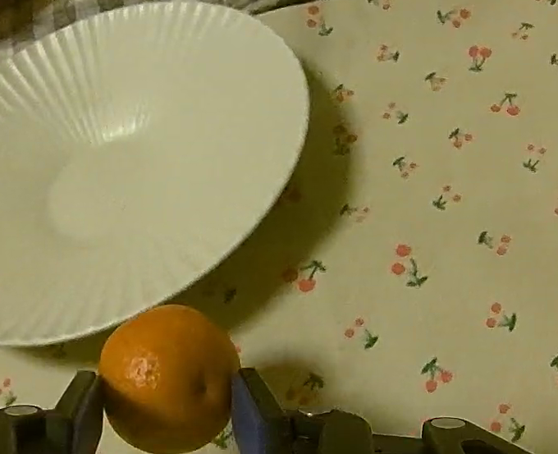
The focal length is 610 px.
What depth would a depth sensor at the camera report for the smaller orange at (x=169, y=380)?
131mm

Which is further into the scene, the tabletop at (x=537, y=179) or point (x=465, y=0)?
point (x=465, y=0)

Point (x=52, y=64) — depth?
331mm

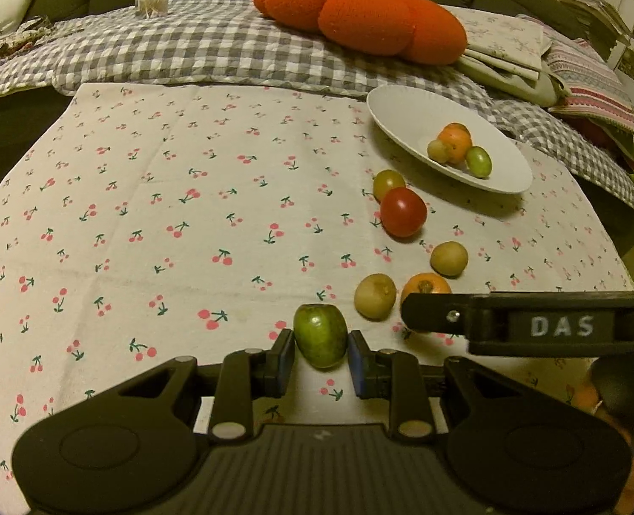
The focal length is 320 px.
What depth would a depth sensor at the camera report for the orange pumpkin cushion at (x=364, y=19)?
318mm

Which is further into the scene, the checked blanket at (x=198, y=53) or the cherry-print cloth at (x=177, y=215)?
the checked blanket

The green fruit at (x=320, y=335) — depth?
144mm

